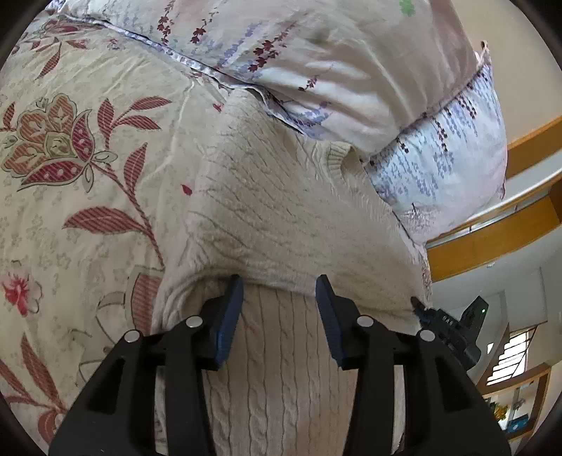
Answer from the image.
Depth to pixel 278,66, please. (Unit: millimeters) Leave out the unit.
164
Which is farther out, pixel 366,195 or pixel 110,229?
pixel 366,195
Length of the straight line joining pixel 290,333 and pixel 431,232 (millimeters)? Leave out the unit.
520
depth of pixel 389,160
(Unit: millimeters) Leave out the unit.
332
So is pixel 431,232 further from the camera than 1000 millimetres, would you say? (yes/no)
no
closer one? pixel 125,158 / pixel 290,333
pixel 125,158
